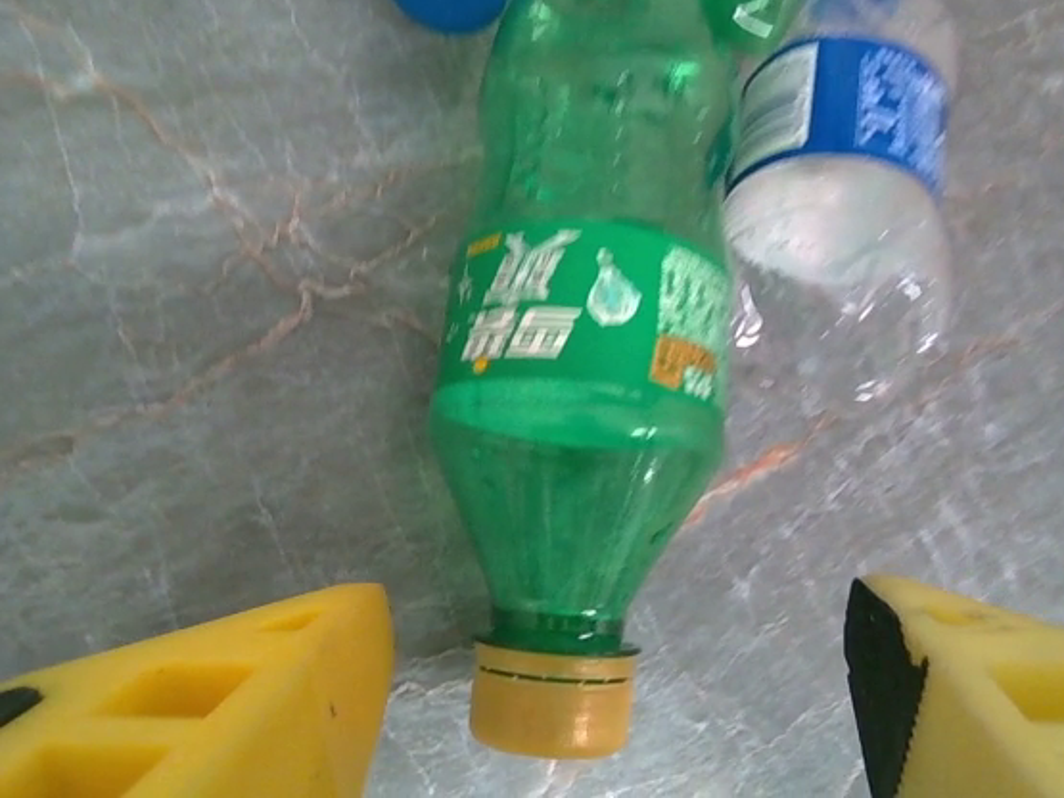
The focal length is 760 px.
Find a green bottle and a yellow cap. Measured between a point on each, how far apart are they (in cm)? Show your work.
Green bottle: at (578, 409), depth ≈ 13.0 cm
Yellow cap: at (556, 706), depth ≈ 12.9 cm
Offset in the image plane ≈ 5.1 cm
Depth offset = 13.0 − 12.9 = 0.1 cm
Straight-line distance = √(offset in the image plane² + depth offset²) = √(5.1² + 0.1²) = 5.1 cm
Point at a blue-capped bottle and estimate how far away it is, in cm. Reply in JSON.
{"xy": [832, 204], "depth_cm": 17.7}
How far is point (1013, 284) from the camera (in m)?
0.27
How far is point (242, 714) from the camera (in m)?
0.06
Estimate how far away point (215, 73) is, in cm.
17.7
